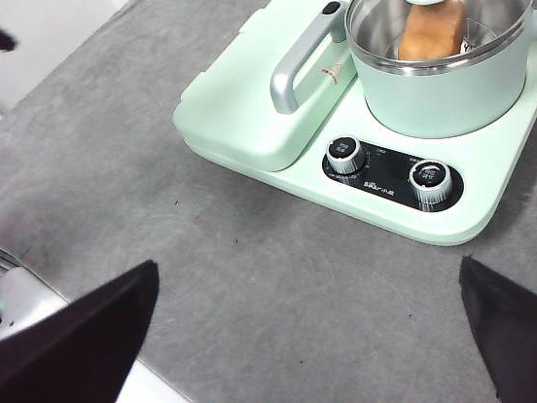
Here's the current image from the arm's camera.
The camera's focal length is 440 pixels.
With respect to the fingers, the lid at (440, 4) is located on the right.
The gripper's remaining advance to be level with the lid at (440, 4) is 28.6 centimeters.
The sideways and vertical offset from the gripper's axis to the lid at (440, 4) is 10.9 centimeters right and 6.6 centimeters up.
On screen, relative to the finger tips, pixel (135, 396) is lower.
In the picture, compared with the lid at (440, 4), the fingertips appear lower.
